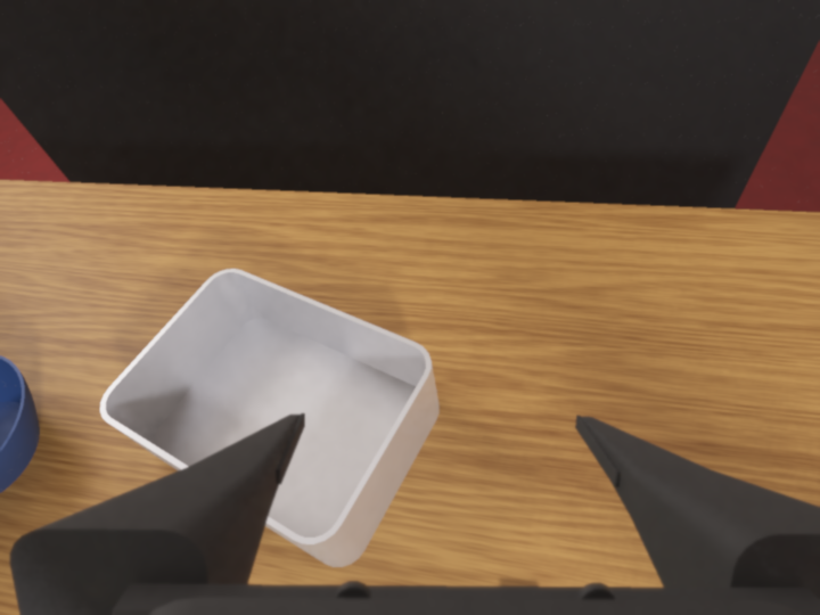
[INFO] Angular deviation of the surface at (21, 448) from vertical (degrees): 24
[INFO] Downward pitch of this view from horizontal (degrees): 54
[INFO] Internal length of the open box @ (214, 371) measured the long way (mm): 179
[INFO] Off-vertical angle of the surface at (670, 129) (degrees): 0
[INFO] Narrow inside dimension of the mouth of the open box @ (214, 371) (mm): 127
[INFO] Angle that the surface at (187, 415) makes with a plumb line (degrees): 90
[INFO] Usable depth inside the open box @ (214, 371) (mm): 61
